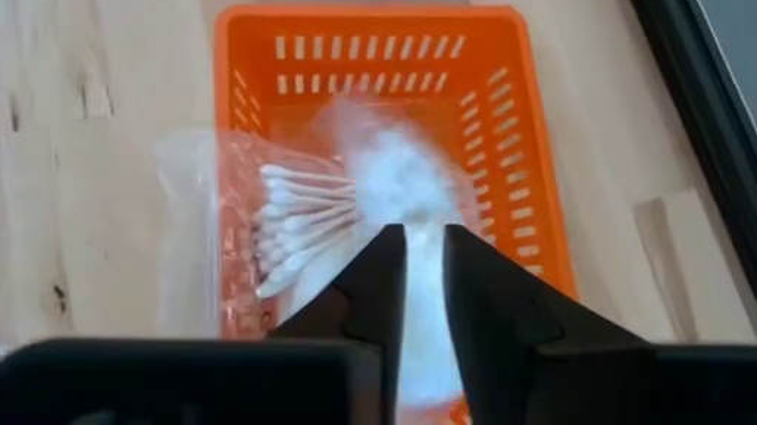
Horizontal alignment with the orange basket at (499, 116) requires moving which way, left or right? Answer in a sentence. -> To reach the orange basket at (499, 116), the hand has to go right.
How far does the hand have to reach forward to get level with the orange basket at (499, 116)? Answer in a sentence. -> The along-axis distance from the fingertips to the orange basket at (499, 116) works out to 0.091m.
